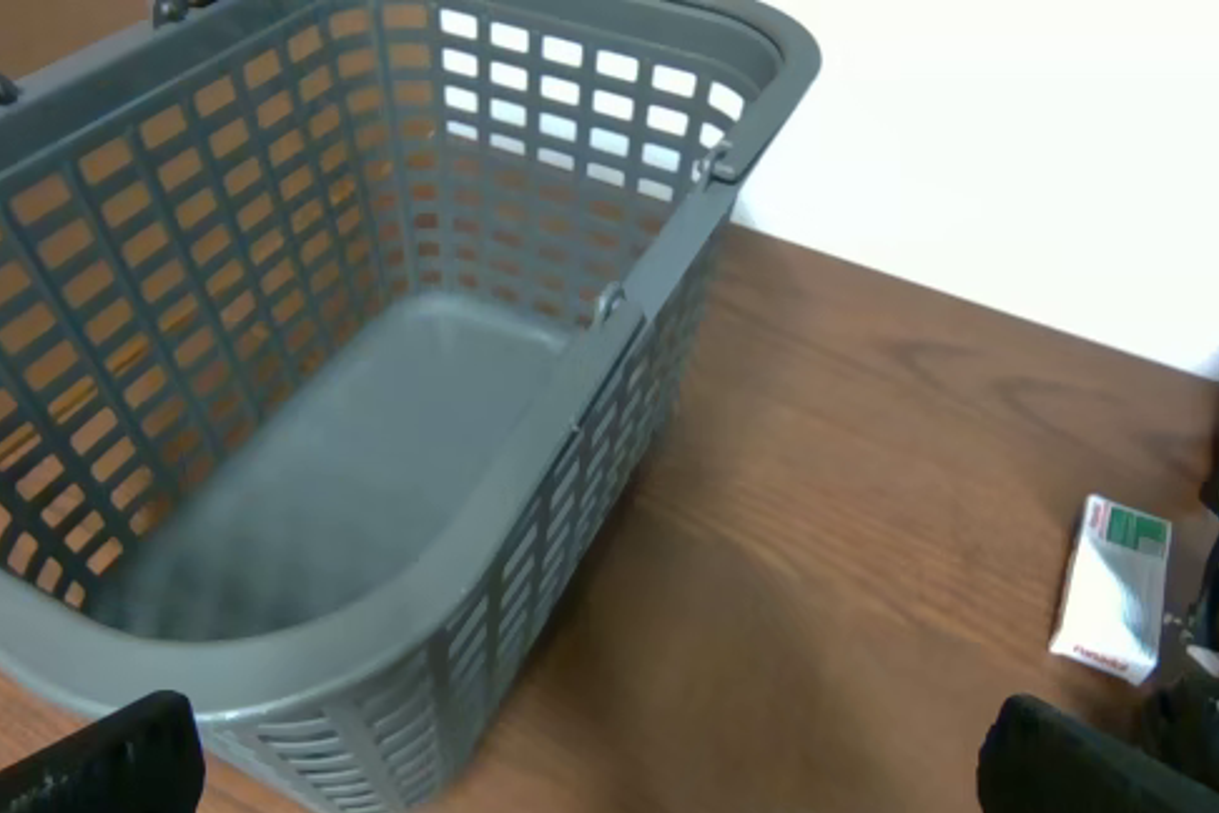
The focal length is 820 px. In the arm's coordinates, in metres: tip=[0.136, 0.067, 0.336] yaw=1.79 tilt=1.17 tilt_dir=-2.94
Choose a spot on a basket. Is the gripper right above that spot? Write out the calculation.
Basket: at (242, 292)
Going straight down, the gripper lands: below the picture
Gap right in the picture ≈ -0.193 m
Gap up in the picture ≈ 0.344 m
Picture right, in the arm's axes = (cos(yaw), sin(yaw)) = (cos(1.79), sin(1.79)) = (-0.217, 0.976)
Picture up, in the arm's axes = (-sin(yaw), cos(yaw)) = (-0.976, -0.217)
Move = gap right * picture right + gap up * picture up = -0.193 * (-0.217, 0.976) + 0.344 * (-0.976, -0.217) = (-0.294, -0.263) m
Goal = tip + move = (0.136, 0.067) + (-0.294, -0.263) = (-0.158, -0.196) m
Length of the move = sqrt((-0.294)^2 + (-0.263)^2) = 0.394 m
Lined up (within 0.02 m)? 0.394 >= 0.02, so no
